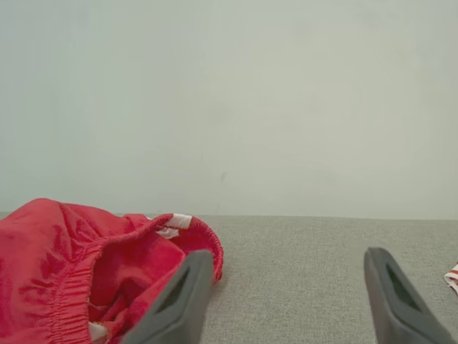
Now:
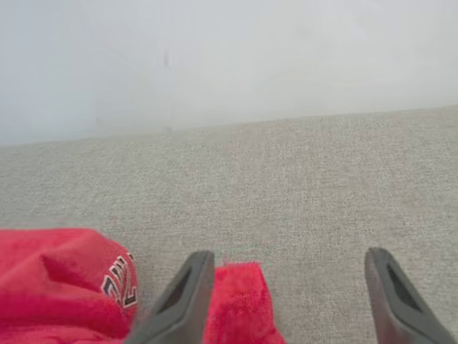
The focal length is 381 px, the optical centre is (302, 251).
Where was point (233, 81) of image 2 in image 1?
[266, 195]
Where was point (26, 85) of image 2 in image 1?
[122, 179]
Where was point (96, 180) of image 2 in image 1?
hidden
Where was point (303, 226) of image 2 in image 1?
[303, 260]
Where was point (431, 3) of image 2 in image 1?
[403, 161]
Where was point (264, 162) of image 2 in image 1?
[283, 231]
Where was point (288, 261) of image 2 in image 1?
[292, 274]
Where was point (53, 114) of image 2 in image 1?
[133, 201]
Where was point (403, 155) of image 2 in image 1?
[371, 236]
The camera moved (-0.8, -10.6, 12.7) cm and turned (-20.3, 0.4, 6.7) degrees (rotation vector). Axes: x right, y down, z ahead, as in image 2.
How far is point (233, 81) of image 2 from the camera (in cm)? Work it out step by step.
Same point in image 1: (266, 195)
Lens distortion: small
Without the rotation = (266, 195) rotated by (20.3, -0.4, -6.7) degrees = (243, 49)
Disparity in y = 49 - 81 = -32 px
Pixels from centre = 49 - 251 = -202 px
Depth = (focal length · move down - pixels from centre · move ahead) / disparity = (381 · (-10.6) - (-202) · 12.7) / (-32) = (-4038.6 - (-2565.4)) / (-32) = -1473.2 / (-32) = 46.0 cm
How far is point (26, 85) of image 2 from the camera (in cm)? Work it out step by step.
Same point in image 1: (122, 179)
Lens distortion: too large to triangulate
Estimated depth ≈ 45.0 cm
